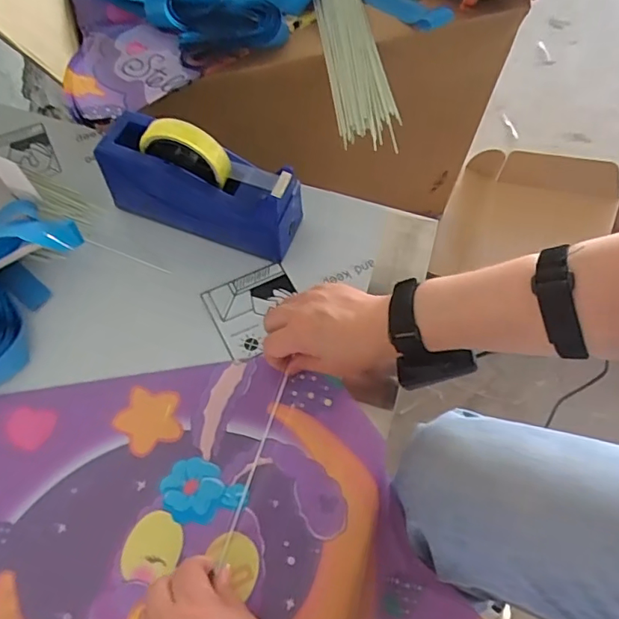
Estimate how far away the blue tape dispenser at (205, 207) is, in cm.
54.8
